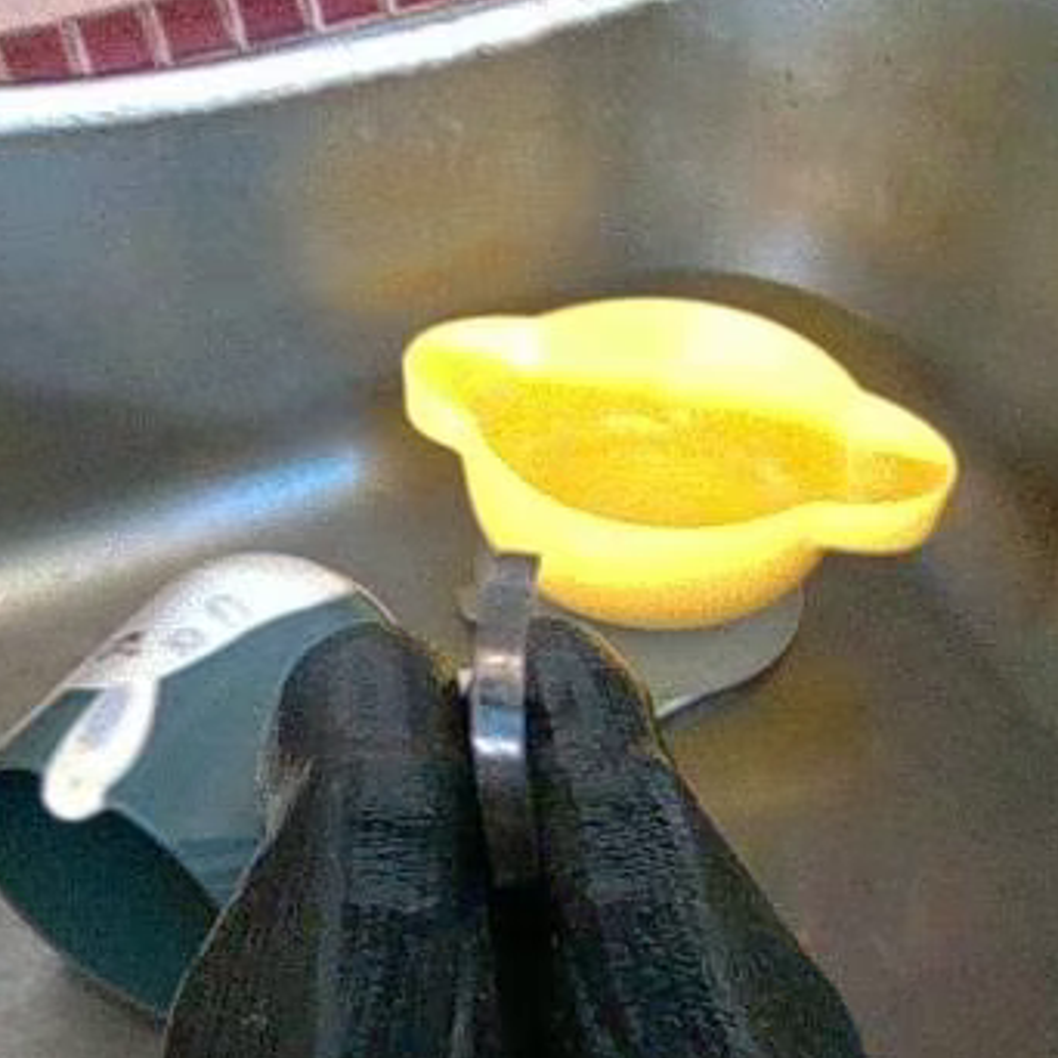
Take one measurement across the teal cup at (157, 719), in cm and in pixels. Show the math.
True span ~ 10.4 cm
Endpoints: (37, 929), (251, 556)
Span in pixels = sqrt((251 - 37)**2 + (929 - 556)**2) = 430 px
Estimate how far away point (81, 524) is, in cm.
37.1
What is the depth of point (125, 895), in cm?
29.8
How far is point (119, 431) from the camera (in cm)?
36.2
